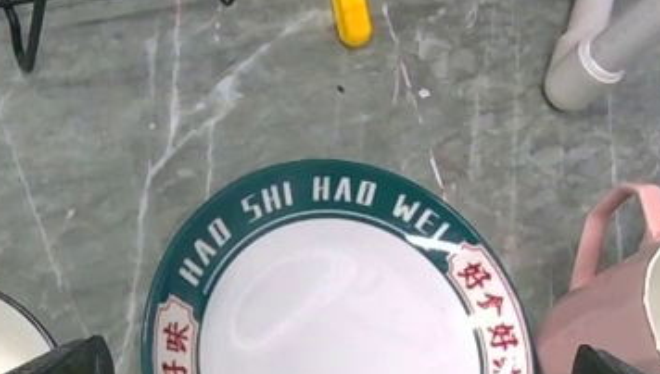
Range to the spot at pixel column 486, row 89, in millimeters? No need to be exact. Tell me briefly.
Depth: 504mm.
The spot at pixel column 217, row 295 and the spot at pixel column 503, row 136: which of them is farther from the lens? Tell me briefly.
The spot at pixel column 503, row 136 is deeper.
I need to know: is the spot at pixel column 182, row 123 nearer the camera than the spot at pixel column 412, row 12 is? Yes or no?
yes
Report the depth value at the spot at pixel column 316, row 91. Report lengths in millimeters. No need to be exact. Tell me briefly.
Maybe 456mm.
Is the spot at pixel column 314, row 0 nearer than 300mm to the camera or not? Yes or no?
no
Determine the distance from the spot at pixel column 314, row 0 to the spot at pixel column 412, row 12. Report lengths in millimeters. No need to be exact. Tell me briefly.
Estimated: 66mm.
